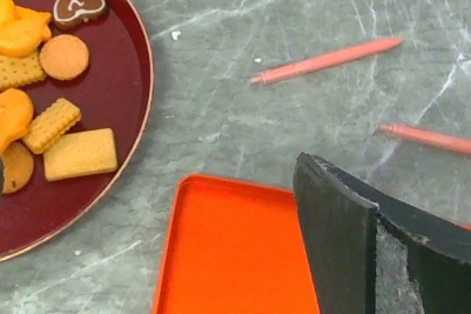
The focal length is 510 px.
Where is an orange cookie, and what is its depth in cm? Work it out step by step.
Position in the image: (65, 49)
Endpoints: (40, 57), (88, 57)
Span in the image = 88 - 40 = 48 px
Physical span ≈ 4.0 cm
Distance = focal length × physical span / span in the image = 510 × 4.0 / 48 = 42.5 cm
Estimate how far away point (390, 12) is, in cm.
46.8
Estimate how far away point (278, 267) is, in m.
0.365
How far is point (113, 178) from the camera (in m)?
0.395
